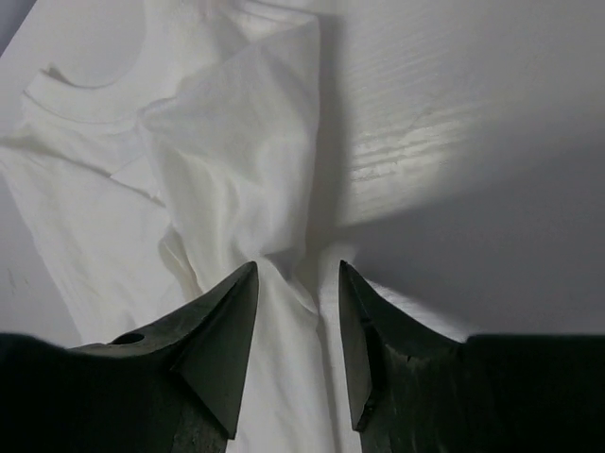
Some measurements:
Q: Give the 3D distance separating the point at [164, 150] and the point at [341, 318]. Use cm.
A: Looks like 11 centimetres.
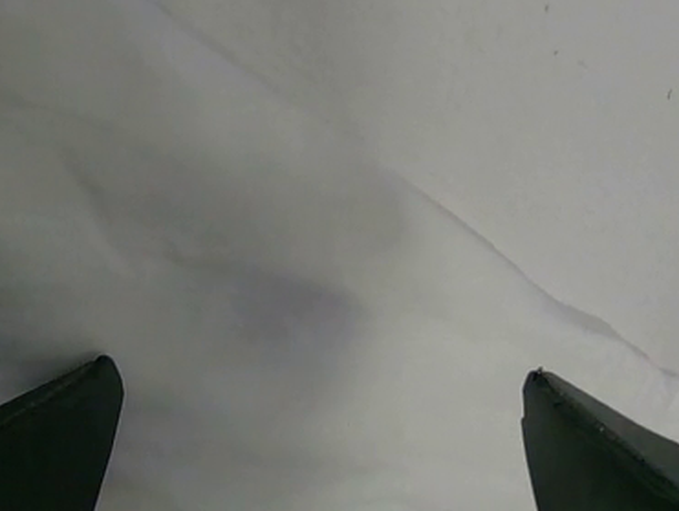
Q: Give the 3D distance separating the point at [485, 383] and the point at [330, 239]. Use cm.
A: Looks like 11 centimetres.
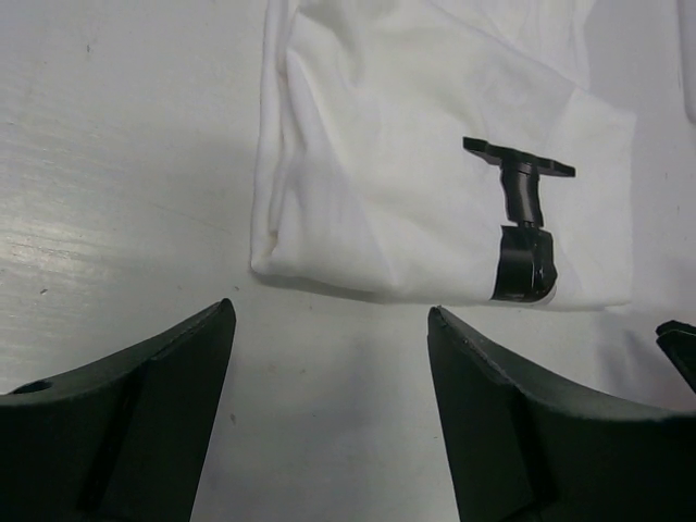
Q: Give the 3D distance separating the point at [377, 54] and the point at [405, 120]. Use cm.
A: Looks like 3 centimetres.
